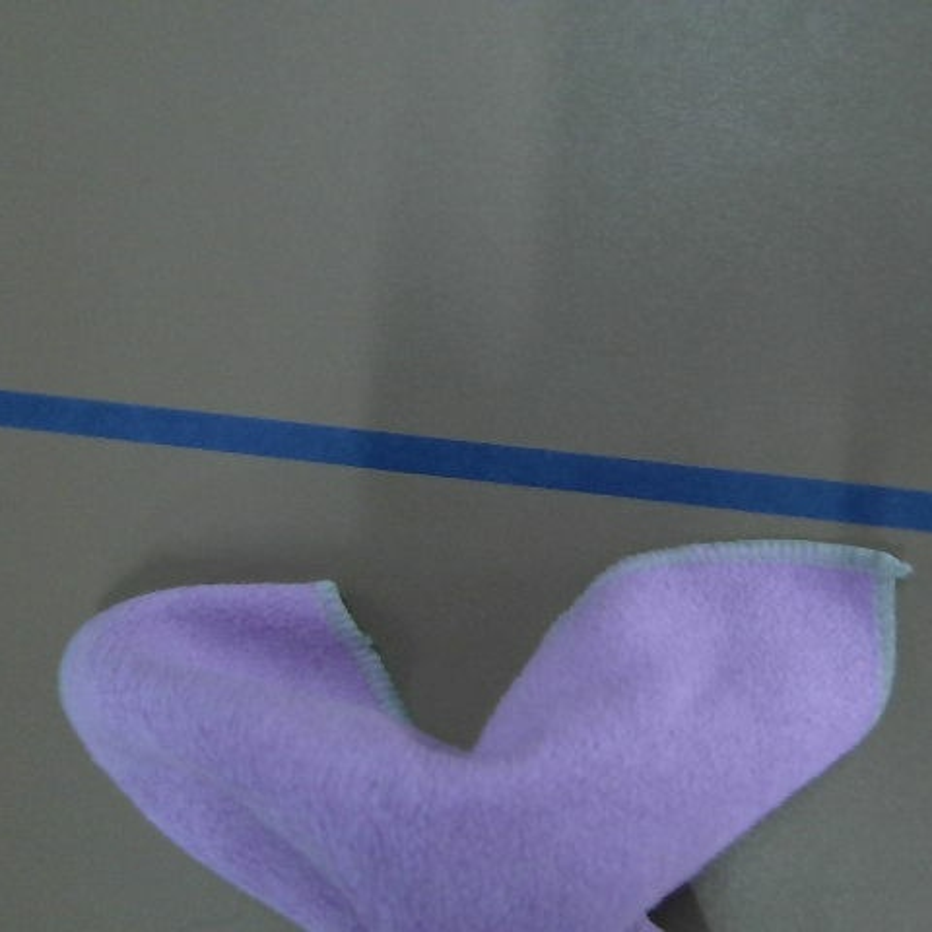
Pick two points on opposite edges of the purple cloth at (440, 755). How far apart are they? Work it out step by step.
Actual size: about 18.3 cm
Opposite edges: (117, 782), (873, 720)
Size in pixels = sqrt((873 - 117)^2 + (782 - 720)^2) = 759 px
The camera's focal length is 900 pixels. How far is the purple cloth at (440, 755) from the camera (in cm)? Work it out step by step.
Distance = focal length * actual size / size in pixels = 900 * 18.3 / 759 = 21.7 cm
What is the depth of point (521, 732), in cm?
18.7
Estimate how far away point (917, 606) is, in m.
0.224
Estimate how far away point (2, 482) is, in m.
0.247
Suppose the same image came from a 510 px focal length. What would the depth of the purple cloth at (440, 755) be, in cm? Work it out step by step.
Distance = focal length * actual size / size in pixels = 510 * 18.3 / 759 = 12.3 cm
